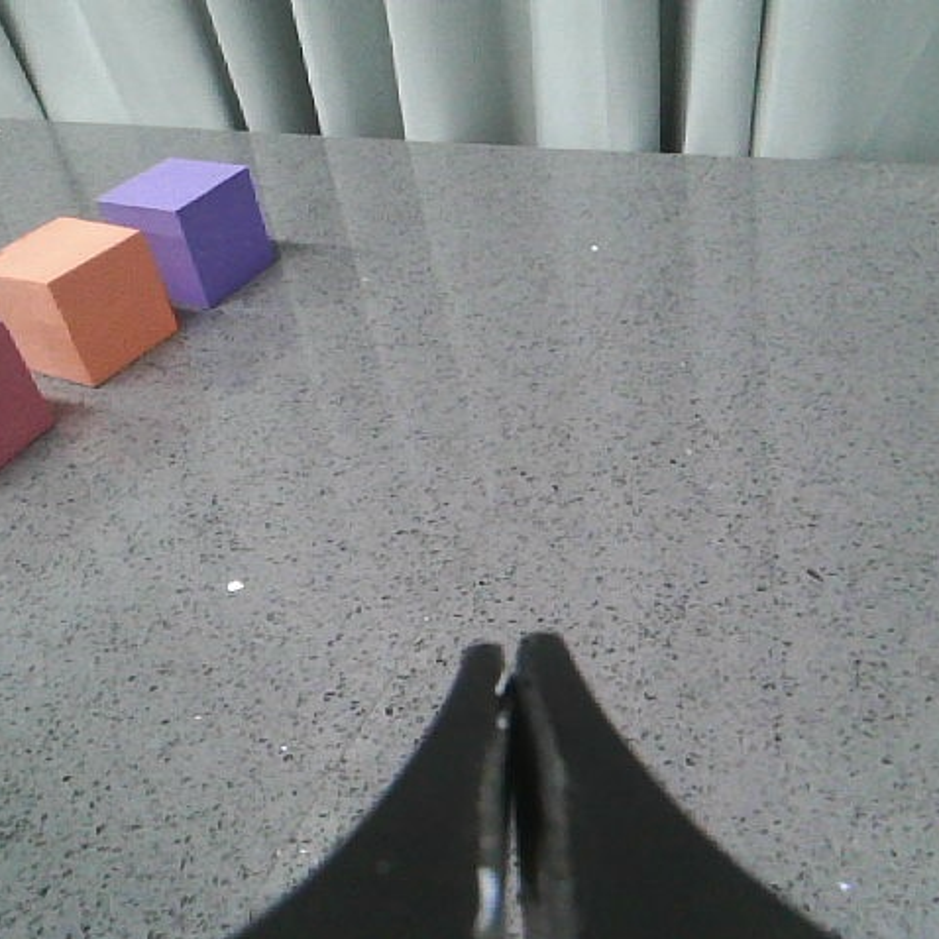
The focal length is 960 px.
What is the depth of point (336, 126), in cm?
76.0
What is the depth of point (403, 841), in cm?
7.3
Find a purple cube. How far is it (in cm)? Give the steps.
Location: (195, 207)
Endpoints: (157, 166), (241, 284)
Size in pixels = √((241 - 157)² + (284 - 166)²) = 145 px
Real size ≈ 8.1 cm
Distance = focal length · real size / size in pixels = 960 · 8.1 / 145 = 53.6 cm
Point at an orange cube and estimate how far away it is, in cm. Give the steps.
Location: (77, 293)
Endpoints: (41, 228), (121, 368)
Size in pixels = √((121 - 41)² + (368 - 228)²) = 161 px
Real size ≈ 8.4 cm
Distance = focal length · real size / size in pixels = 960 · 8.4 / 161 = 50.1 cm
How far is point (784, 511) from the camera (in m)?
0.36
